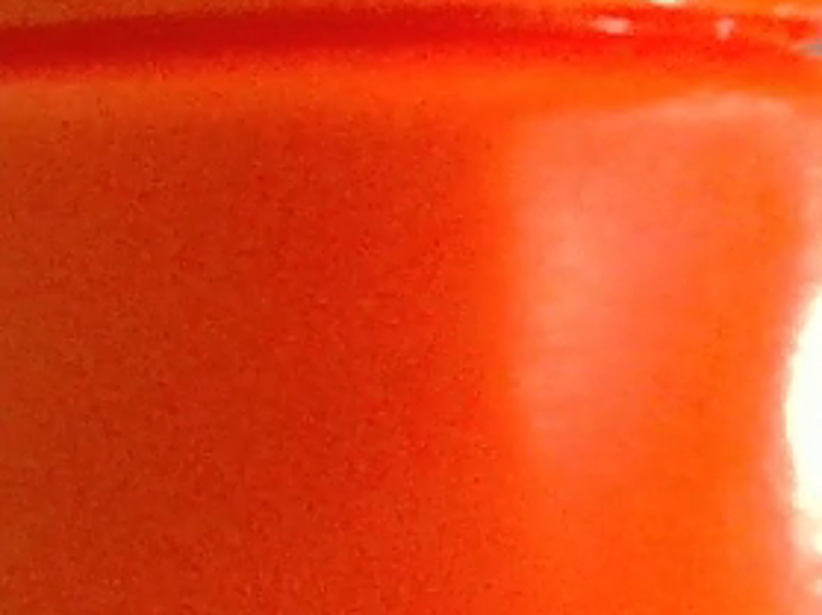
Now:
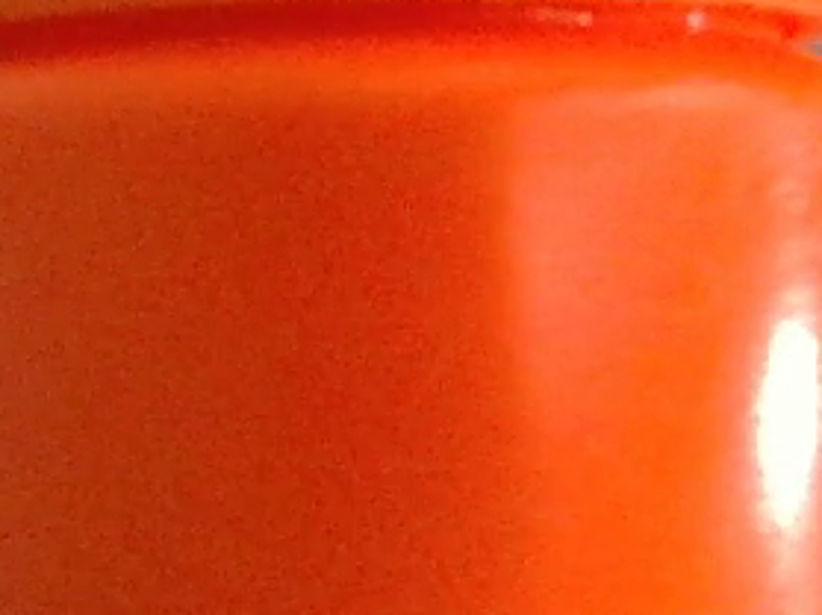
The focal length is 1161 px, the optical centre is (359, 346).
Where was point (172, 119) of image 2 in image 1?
moved
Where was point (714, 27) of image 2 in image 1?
moved
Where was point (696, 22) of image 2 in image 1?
moved
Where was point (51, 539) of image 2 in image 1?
moved
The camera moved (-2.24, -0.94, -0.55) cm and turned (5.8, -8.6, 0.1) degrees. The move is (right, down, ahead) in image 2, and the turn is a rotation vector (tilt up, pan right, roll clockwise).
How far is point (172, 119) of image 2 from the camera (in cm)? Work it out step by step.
Same point in image 1: it moved, so can't triangulate
Estimated depth ≈ 4.6 cm
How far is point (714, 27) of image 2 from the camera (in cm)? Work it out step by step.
Same point in image 1: it moved, so can't triangulate
Estimated depth ≈ 5.2 cm
